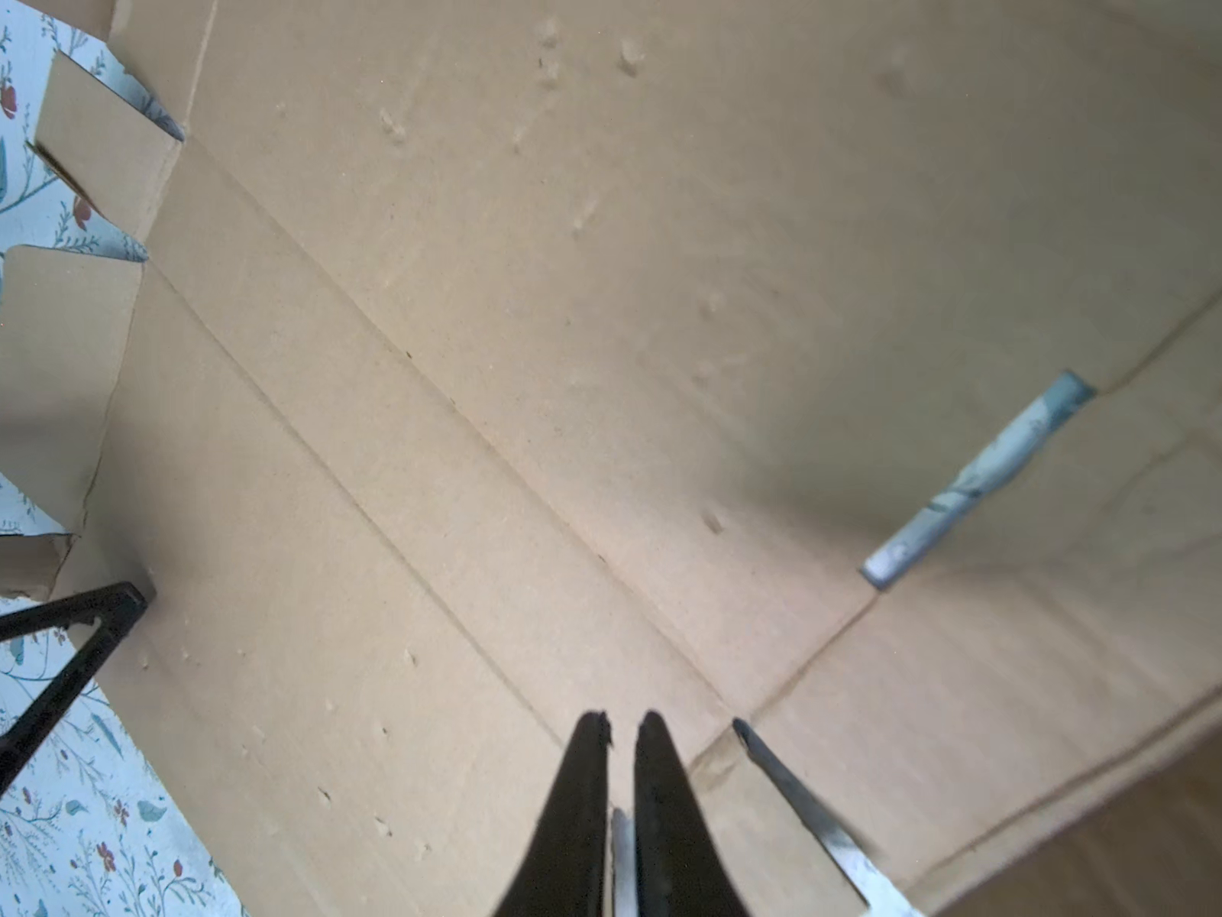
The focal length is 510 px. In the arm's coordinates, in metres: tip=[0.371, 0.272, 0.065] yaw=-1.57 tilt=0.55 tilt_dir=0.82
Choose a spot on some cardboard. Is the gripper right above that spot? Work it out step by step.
Cardboard: at (583, 326)
Where the gripper would land: (693, 621)
Gap right in the picture ≈ -0.032 m
Gap up in the picture ≈ 0.077 m
Picture right, in the arm's axes = (cos(yaw), sin(yaw)) = (cos(-1.57), sin(-1.57)) = (0.001, -1.000)
Picture up, in the arm's axes = (-sin(yaw), cos(yaw)) = (1.000, 0.001)
Move = gap right · picture right + gap up · picture up = -0.032 · (0.001, -1.000) + 0.077 · (1.000, 0.001) = (0.077, 0.032) m
Goal = tip + move = (0.371, 0.272) + (0.077, 0.032) = (0.448, 0.304) m
Length of the move = √(0.077² + 0.032²) = 0.083 m
Lined up (within 0.02 m)? 0.083 ≥ 0.02, so no
